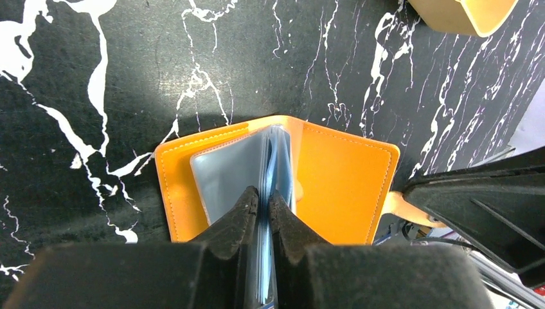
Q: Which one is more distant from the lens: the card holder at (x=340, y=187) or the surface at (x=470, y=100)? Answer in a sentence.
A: Of the card holder at (x=340, y=187) and the surface at (x=470, y=100), the one with the larger depth is the surface at (x=470, y=100).
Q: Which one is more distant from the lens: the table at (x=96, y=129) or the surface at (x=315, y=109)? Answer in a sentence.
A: Of the table at (x=96, y=129) and the surface at (x=315, y=109), the one with the larger depth is the surface at (x=315, y=109).
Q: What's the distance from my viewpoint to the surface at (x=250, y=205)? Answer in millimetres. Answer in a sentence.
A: The surface at (x=250, y=205) lies at roughly 110 mm from the camera.
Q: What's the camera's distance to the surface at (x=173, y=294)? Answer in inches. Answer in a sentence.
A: The surface at (x=173, y=294) lies at roughly 1.2 in from the camera.
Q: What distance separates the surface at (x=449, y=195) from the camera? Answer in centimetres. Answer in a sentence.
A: The range from the camera to the surface at (x=449, y=195) is 17.0 cm.
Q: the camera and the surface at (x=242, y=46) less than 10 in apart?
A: Yes
